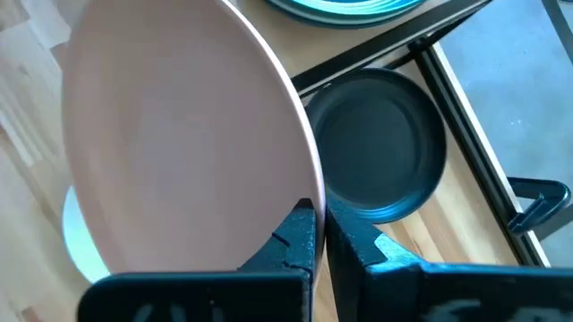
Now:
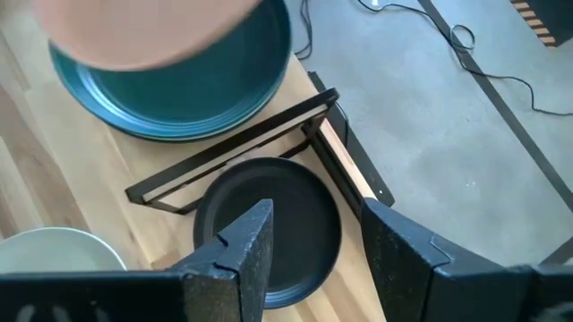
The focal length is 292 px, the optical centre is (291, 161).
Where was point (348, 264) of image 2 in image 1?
[447, 192]
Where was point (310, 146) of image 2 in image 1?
[413, 60]
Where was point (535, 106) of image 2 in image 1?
out of view
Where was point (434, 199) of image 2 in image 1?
hidden
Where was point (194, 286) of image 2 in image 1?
on the gripper
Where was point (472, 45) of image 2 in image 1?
out of view
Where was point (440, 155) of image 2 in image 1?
[488, 92]
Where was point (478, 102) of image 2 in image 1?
[542, 33]
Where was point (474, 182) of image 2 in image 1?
[520, 122]
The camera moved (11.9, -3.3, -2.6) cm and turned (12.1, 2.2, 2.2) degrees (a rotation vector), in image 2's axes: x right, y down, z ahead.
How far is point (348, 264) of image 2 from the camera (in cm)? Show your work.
Same point in image 1: (447, 192)
Lens distortion: small
Without the rotation = (447, 192) rotated by (-12.1, -2.2, -2.2) degrees = (442, 249)
Disparity in x = 442 - 348 = 94 px
Pixels from centre = 442 - 291 = 151 px
Depth = (focal length · move right - pixels from centre · move ahead) / disparity = (292 · 11.9 - 151 · (-2.6)) / 94 = (3474.8 - (-392.6)) / 94 = 3867.4 / 94 = 41.1 cm
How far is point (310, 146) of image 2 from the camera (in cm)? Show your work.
Same point in image 1: (413, 60)
Lens distortion: small
Without the rotation = (413, 60) rotated by (-12.1, -2.2, -2.2) degrees = (392, 122)
Disparity in x = 392 - 310 = 82 px
Pixels from centre = 392 - 291 = 101 px
Depth = (focal length · move right - pixels from centre · move ahead) / disparity = (292 · 11.9 - 101 · (-2.6)) / 82 = (3474.8 - (-262.6)) / 82 = 3737.4 / 82 = 45.6 cm
